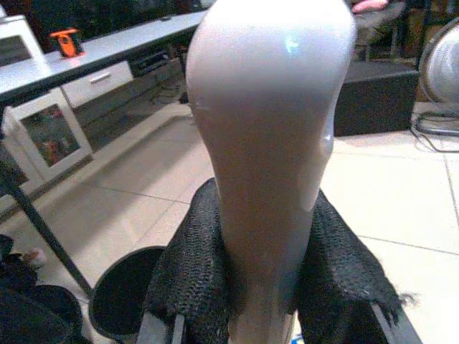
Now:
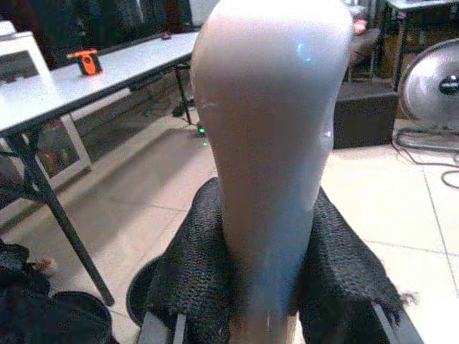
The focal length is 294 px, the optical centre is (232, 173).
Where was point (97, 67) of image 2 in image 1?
[76, 48]
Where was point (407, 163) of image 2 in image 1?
[427, 151]
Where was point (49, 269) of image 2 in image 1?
[37, 260]
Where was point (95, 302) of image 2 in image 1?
[70, 298]
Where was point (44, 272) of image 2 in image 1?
[32, 263]
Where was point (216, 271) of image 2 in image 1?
on the gripper
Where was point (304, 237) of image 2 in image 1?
on the gripper
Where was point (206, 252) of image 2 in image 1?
on the gripper
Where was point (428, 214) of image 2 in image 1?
[447, 209]
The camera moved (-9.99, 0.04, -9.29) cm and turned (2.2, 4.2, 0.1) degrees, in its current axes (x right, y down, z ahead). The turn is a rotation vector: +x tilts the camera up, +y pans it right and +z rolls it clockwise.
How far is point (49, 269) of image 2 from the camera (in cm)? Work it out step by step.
Same point in image 1: (37, 260)
Lens distortion: small
Corrected for the turn = (37, 260) rotated by (-2.2, -4.2, -0.1) degrees = (2, 278)
Parallax in x = 2 - 49 = -47 px
Pixels from centre = 2 - 232 = -230 px
Depth = (focal length · move right - pixels from centre · move ahead) / parallax = (294 · (-9.99) - (-230) · (-9.29)) / (-47) = (-2937.06 - 2136.7) / (-47) = -5073.76 / (-47) = 108.0 cm
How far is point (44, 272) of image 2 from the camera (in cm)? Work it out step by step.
Same point in image 1: (32, 263)
Lens distortion: small
Corrected for the turn = (32, 263) rotated by (-2.2, -4.2, -0.1) degrees = (-4, 281)
Parallax in x = -4 - 44 = -48 px
Pixels from centre = -4 - 232 = -236 px
Depth = (focal length · move right - pixels from centre · move ahead) / parallax = (294 · (-9.99) - (-236) · (-9.29)) / (-48) = (-2937.06 - 2192.44) / (-48) = -5129.5 / (-48) = 106.9 cm
